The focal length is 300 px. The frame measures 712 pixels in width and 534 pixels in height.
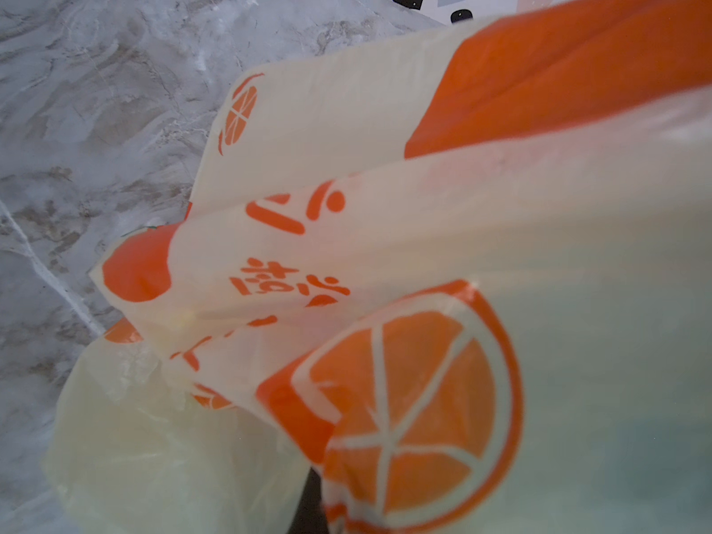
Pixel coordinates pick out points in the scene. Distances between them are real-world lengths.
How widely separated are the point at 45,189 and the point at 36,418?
13.8 centimetres

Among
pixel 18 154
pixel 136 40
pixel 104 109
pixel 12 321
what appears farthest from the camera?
pixel 136 40

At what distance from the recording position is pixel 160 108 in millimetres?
243

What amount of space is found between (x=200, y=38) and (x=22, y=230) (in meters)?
0.21

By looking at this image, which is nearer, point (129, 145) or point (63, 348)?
point (63, 348)

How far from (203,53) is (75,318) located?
234 mm

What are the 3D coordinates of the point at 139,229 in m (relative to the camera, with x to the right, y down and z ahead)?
(-0.157, -0.025, 0.211)

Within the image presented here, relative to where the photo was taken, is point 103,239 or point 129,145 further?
point 129,145

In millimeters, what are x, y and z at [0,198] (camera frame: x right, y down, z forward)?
(-231, -42, 186)

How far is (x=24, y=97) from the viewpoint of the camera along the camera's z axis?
0.21m

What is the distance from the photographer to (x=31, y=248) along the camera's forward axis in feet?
0.60

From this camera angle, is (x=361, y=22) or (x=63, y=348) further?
(x=361, y=22)

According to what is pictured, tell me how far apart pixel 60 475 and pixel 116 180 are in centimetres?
17.8

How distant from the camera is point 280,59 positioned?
0.31 metres

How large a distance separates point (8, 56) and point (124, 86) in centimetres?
7.2

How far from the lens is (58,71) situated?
22.3 centimetres

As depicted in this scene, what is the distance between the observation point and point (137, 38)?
0.836 feet

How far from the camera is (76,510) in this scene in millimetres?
151

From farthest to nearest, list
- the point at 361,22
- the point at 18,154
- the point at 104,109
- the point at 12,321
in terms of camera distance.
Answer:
the point at 361,22 > the point at 104,109 > the point at 18,154 > the point at 12,321

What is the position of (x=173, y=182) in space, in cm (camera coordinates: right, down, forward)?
(-14.2, -6.1, 23.0)

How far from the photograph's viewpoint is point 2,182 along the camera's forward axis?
189 millimetres

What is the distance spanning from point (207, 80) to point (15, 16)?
13.4 cm

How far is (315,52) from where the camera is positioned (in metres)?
0.33
